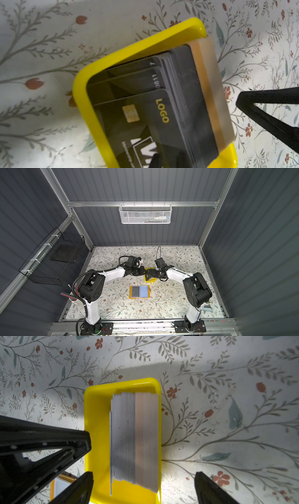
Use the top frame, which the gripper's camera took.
Distance from the jaw tips to the credit cards at pixel [147, 120] along the approach axis? Answer: 25 mm
how much to nudge the hand left or right for the credit cards at pixel [147, 120] Answer: Left 12 mm
